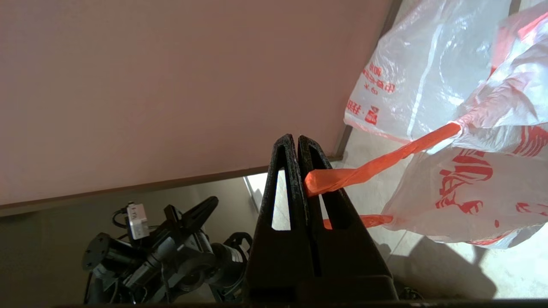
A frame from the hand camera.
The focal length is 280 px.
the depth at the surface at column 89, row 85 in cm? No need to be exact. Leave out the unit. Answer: 47
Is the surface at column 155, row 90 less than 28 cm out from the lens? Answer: Nope
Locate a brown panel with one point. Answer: column 171, row 85
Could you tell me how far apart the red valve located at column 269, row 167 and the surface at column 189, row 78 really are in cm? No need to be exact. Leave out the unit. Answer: Not visible
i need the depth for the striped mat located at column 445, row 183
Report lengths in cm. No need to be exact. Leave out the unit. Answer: Not found
